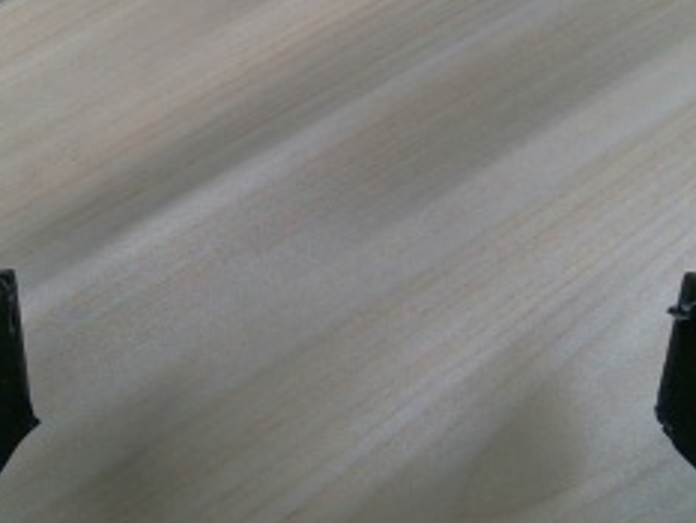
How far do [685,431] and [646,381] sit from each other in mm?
33

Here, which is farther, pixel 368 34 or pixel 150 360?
pixel 368 34

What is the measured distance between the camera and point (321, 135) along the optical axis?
130 mm

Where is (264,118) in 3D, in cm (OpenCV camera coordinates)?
(-1.7, -2.9, 13.0)

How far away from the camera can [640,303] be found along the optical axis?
126 millimetres

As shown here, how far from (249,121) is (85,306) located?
1.91 inches

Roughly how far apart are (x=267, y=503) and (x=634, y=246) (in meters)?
0.083

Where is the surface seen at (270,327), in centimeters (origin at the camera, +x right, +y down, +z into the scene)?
(-1.5, 1.2, 11.9)

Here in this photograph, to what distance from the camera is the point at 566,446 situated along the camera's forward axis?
0.118 m

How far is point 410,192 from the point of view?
5.04 inches

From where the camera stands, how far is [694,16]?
0.143 meters

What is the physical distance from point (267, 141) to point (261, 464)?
0.062 meters

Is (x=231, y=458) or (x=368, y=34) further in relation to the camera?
(x=368, y=34)

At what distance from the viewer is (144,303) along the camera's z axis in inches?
4.67

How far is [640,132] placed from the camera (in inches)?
5.31

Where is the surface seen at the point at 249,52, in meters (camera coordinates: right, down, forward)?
(-0.021, -0.043, 0.133)

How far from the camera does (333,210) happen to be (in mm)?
126

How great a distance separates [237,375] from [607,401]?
6.7 centimetres

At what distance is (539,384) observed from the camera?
0.396ft
